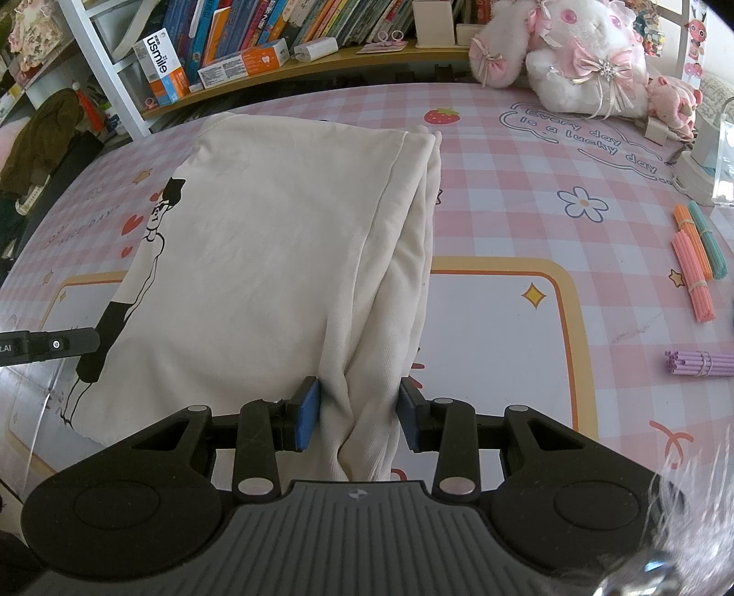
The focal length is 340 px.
Which sits in front relative to the camera, the shirt @ (275,256) or the point at (144,135)?
The shirt @ (275,256).
So how far is the shirt @ (275,256) from the point at (144,135)?
56.9 centimeters.
Looking at this photo, what's the depth of the pink checked table cover @ (527,220)?
21.7 centimeters.
Tell me the distance between the camera and the point at (151,413).
14.8 centimeters.
Which object has the greater depth, the point at (438,254) or the point at (242,358)?
The point at (438,254).
Less than 5 centimeters from the camera: is that where the point at (339,467) is? True or false?
False.
Need depth of the point at (495,269) from the camera.
20.0 centimeters.
Compute the norm of the vector from the pink checked table cover @ (527,220) to the point at (242,358).
20.7 centimeters.
